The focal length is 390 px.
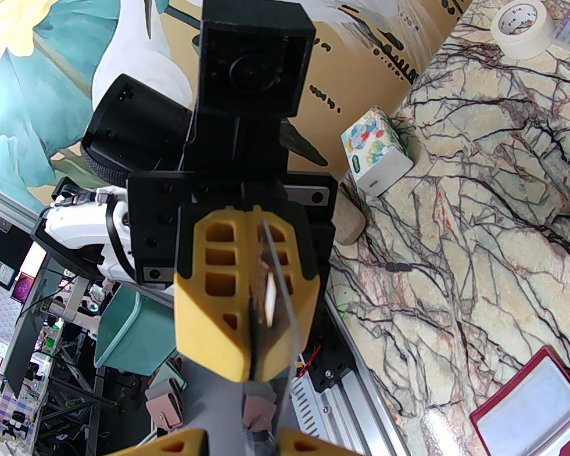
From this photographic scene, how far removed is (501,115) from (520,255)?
0.709ft

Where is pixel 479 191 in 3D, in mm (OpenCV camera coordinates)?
(253, -44, 453)

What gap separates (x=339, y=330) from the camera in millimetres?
543

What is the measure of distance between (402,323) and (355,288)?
11.4cm

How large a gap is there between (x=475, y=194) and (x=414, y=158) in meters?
0.153

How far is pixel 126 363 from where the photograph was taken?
92.1cm

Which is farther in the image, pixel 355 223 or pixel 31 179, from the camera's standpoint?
pixel 31 179

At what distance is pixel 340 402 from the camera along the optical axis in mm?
471

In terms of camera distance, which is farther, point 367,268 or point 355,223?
point 355,223

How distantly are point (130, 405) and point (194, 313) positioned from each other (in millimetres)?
3315

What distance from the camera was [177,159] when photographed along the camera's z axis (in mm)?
244

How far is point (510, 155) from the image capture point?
43.2 cm

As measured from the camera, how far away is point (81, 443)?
285.4 centimetres

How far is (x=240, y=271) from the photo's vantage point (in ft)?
0.447

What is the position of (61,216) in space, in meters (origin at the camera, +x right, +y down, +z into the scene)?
(-0.236, -0.011, 0.366)

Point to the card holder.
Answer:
(544,430)

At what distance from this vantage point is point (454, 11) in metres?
0.697

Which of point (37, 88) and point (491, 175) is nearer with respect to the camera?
point (491, 175)
